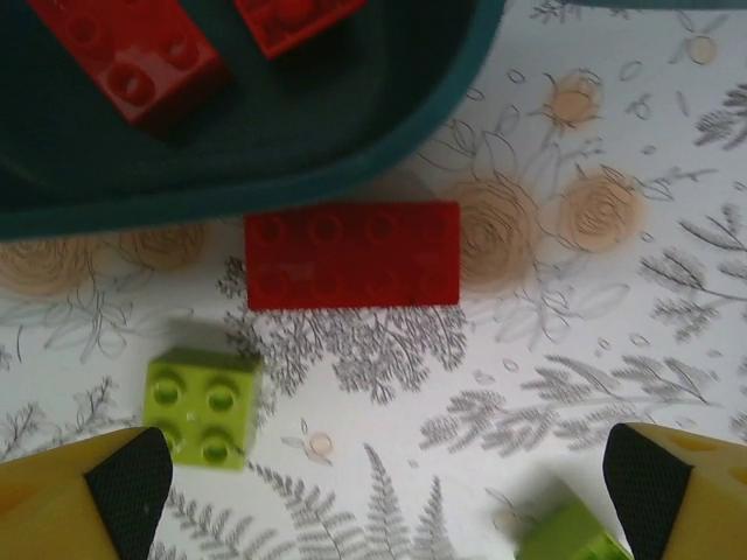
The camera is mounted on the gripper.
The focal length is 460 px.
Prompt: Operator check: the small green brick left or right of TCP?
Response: left

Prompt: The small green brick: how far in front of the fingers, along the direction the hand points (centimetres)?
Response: 3.6 cm

